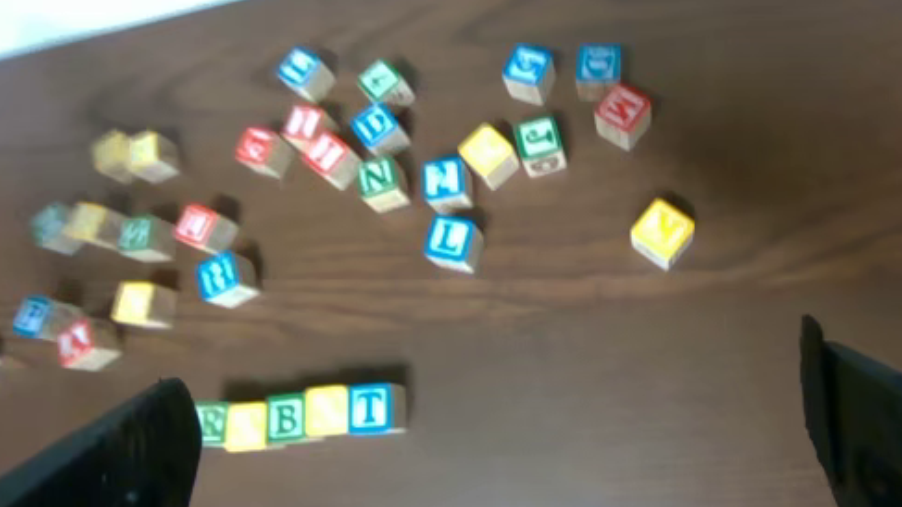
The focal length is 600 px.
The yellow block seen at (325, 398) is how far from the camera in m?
0.404
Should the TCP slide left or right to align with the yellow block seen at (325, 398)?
left
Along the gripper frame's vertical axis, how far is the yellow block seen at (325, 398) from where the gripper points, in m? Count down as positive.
0.221
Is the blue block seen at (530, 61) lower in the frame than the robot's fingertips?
no
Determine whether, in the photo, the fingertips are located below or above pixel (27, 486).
above
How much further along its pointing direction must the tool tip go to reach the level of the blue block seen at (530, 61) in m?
0.389
